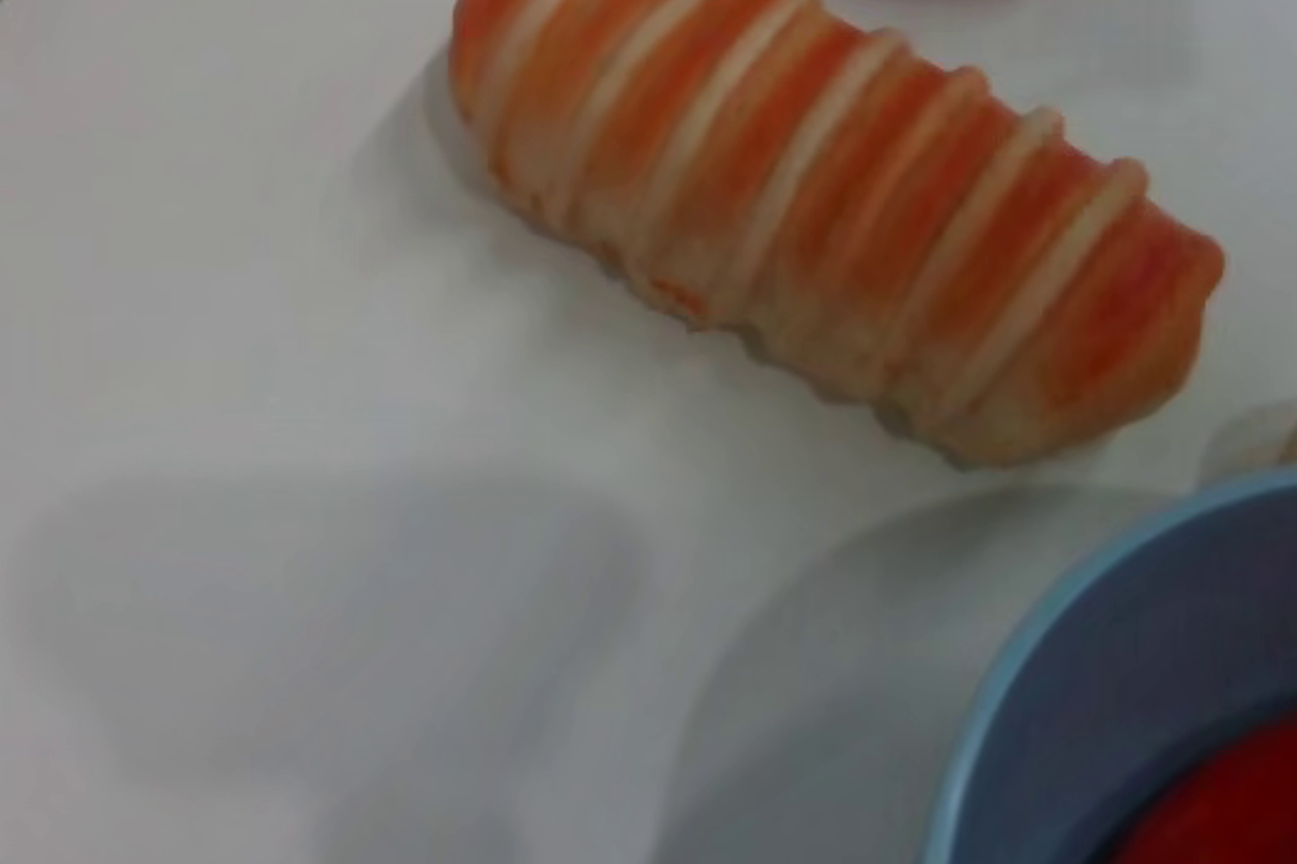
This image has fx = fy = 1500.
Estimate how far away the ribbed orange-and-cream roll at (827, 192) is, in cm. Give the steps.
Physical size ~ 14.3 cm
Endpoints: (455, 5), (1187, 374)
Size in pixels = sqrt((1187 - 455)**2 + (374 - 5)**2) = 820 px
Depth = focal length * physical size / size in pixels = 1500 * 14.3 / 820 = 26.2 cm
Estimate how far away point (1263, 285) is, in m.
0.283
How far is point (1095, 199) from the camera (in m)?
0.249
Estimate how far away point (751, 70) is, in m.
0.259
